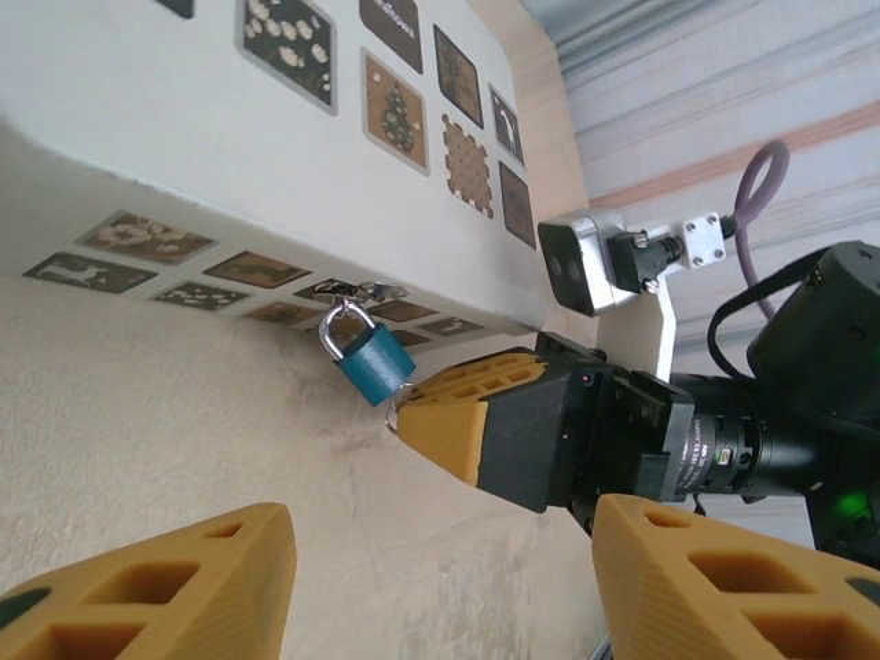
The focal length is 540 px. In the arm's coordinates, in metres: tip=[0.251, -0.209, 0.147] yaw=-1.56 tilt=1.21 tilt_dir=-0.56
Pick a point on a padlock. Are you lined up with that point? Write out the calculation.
Padlock: at (374, 360)
Going straight down, the gripper lands at: (82, 543)
Offset right in the picture ≈ 0.063 m
Offset up in the picture ≈ 0.067 m
Picture right, in the arm's axes = (cos(yaw), sin(yaw)) = (cos(-1.56), sin(-1.56)) = (0.011, -1.000)
Picture up, in the arm's axes = (-sin(yaw), cos(yaw)) = (1.000, 0.011)
Move = offset right × picture right + offset up × picture up = 0.063 × (0.011, -1.000) + 0.067 × (1.000, 0.011) = (0.068, -0.062) m
Goal = tip + move = (0.251, -0.209) + (0.068, -0.062) = (0.319, -0.271) m
Length of the move = √(0.068² + (-0.062)²) = 0.092 m
Lined up (within 0.02 m)? 0.092 ≥ 0.02, so no
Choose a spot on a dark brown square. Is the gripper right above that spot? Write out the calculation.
Dark brown square: at (252, 268)
Going straight down, the gripper lands at: (82, 543)
Offset right in the picture ≈ 0.005 m
Offset up in the picture ≈ 0.080 m
Picture right, in the arm's axes = (cos(yaw), sin(yaw)) = (cos(-1.56), sin(-1.56)) = (0.011, -1.000)
Picture up, in the arm's axes = (-sin(yaw), cos(yaw)) = (1.000, 0.011)
Move = offset right × picture right + offset up × picture up = 0.005 × (0.011, -1.000) + 0.080 × (1.000, 0.011) = (0.080, -0.004) m
Goal = tip + move = (0.251, -0.209) + (0.080, -0.004) = (0.331, -0.213) m
Length of the move = √(0.080² + (-0.004)²) = 0.080 m
Lined up (within 0.02 m)? 0.080 ≥ 0.02, so no
